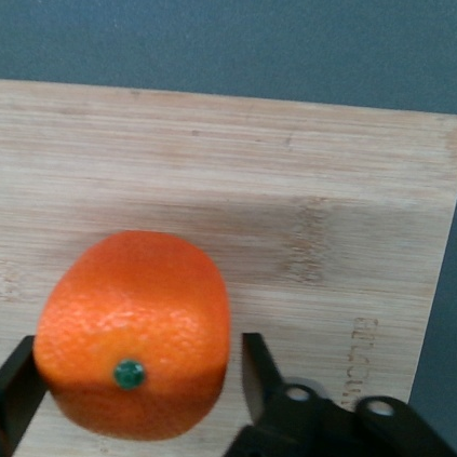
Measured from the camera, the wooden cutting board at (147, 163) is 164mm away.
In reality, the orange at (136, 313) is 59mm wide.
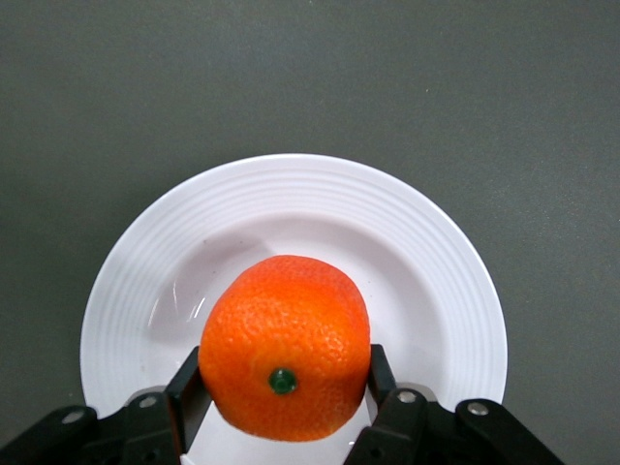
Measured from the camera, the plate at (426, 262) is 195mm away.
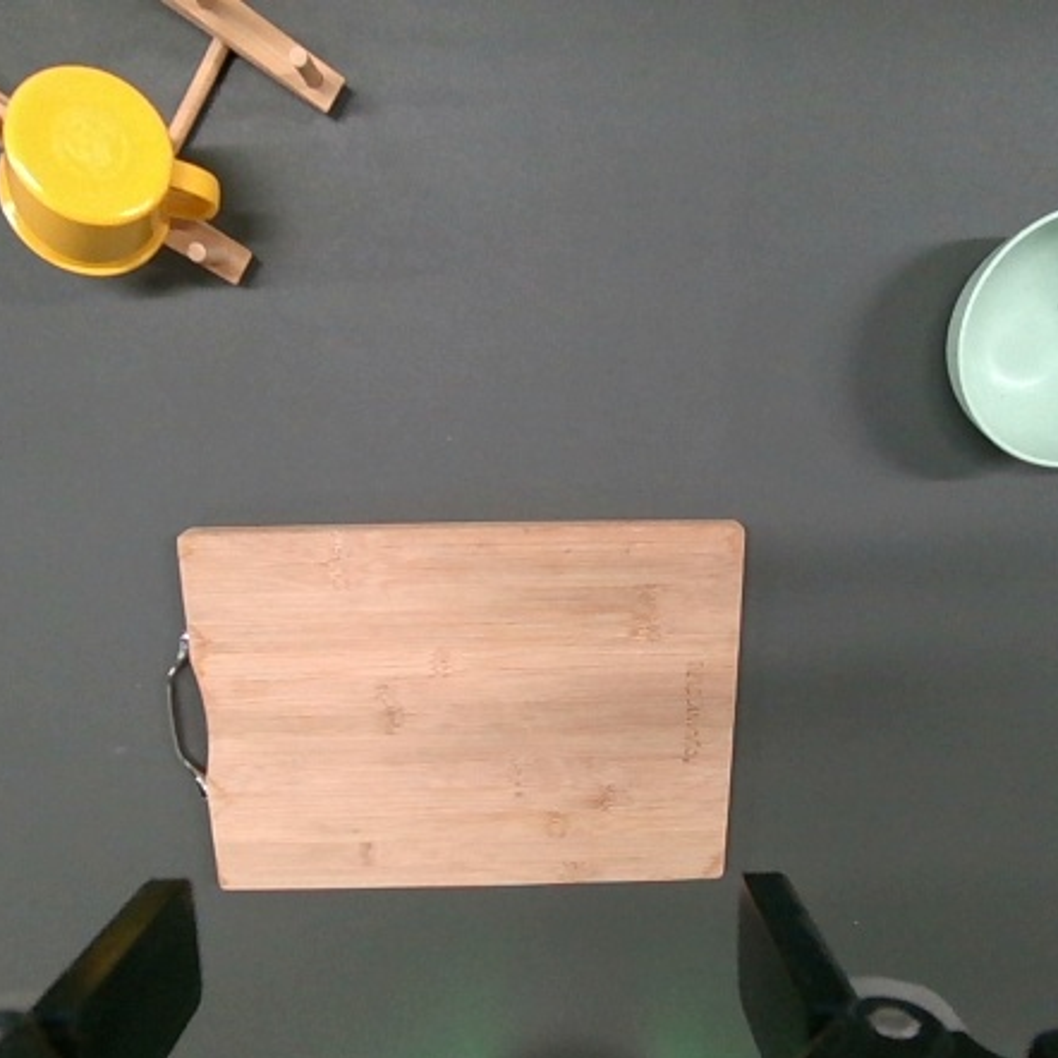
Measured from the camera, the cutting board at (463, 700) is 569mm away.
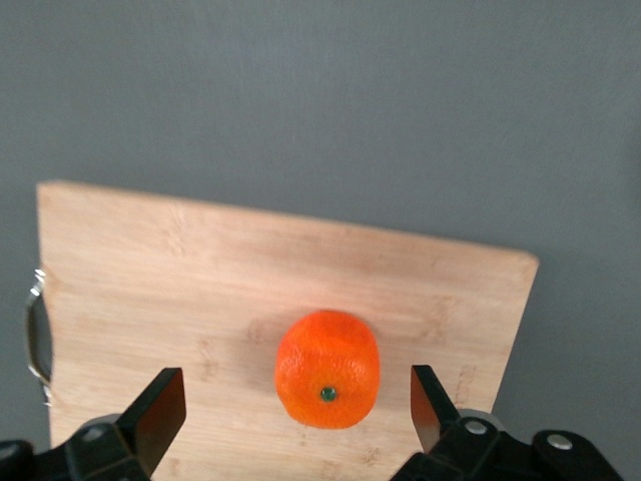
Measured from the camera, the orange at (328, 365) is 224mm away.
